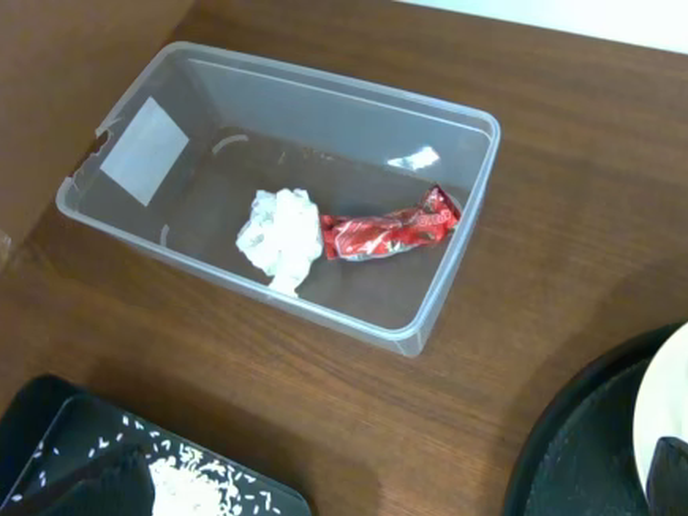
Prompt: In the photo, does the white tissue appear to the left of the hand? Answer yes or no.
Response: Yes.

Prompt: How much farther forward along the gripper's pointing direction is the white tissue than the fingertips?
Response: 33.4 centimeters.

